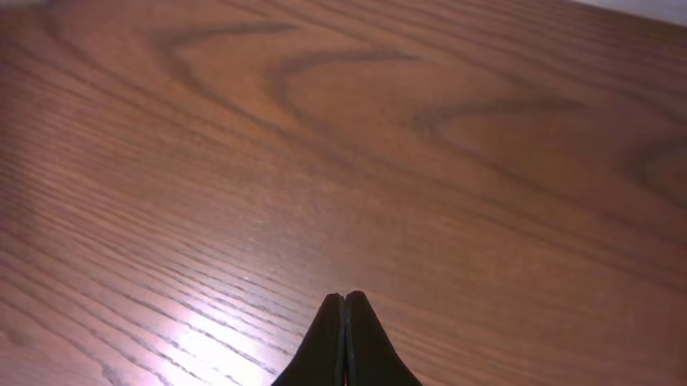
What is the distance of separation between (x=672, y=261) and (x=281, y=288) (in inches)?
9.68

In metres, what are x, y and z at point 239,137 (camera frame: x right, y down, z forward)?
(-0.071, -0.038, 0.247)

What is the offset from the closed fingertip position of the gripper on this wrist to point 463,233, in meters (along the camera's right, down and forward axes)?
(0.080, -0.008, 0.132)

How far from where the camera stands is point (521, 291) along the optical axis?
22.0 centimetres

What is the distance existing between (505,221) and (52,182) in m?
0.328

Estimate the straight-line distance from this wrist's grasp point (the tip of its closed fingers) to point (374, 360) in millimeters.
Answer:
37

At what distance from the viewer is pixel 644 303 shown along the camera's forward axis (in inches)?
8.34

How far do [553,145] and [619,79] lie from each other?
59 millimetres

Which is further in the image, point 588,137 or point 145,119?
point 145,119

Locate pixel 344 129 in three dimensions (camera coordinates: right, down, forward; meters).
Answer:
(0.003, -0.043, 0.239)

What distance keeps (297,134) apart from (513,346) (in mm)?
197

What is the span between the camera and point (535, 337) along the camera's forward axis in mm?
218

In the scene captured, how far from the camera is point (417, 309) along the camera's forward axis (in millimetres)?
227

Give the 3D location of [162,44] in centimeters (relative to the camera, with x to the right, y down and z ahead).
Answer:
(-13.2, -11.0, 25.8)

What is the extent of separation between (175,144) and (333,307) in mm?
217

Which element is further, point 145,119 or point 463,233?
point 145,119

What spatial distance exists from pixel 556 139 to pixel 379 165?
0.376 feet

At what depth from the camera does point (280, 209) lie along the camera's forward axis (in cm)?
24.1

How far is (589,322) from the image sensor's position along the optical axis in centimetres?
21.5

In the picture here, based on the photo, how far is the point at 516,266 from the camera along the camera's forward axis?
22.1 cm

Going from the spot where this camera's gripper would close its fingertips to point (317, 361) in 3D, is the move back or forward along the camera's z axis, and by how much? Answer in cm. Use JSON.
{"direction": "back", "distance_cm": 3.5}

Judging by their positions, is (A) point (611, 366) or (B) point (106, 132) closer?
(A) point (611, 366)

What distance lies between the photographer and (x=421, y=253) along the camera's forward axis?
9.00 inches

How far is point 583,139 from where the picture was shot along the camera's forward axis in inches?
8.70

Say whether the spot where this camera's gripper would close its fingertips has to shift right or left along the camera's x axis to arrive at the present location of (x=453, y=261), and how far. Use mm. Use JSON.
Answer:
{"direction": "right", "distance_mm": 74}
